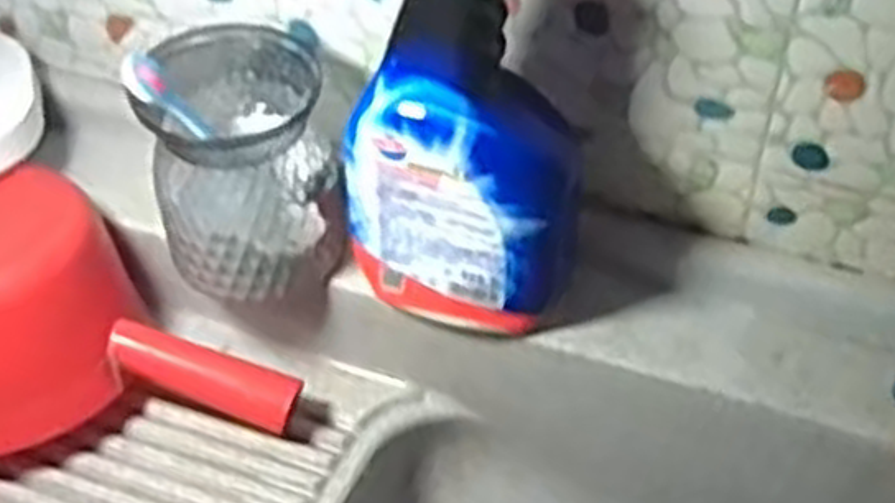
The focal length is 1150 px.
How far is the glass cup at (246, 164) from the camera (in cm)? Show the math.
Edge pixels: (208, 25), (285, 303)
Actual span ≈ 16.6 cm
Span in pixels = √((285 − 208)² + (303 − 25)²) = 288 px
Distance = focal length × actual span / span in pixels = 1150 × 16.6 / 288 = 66.3 cm
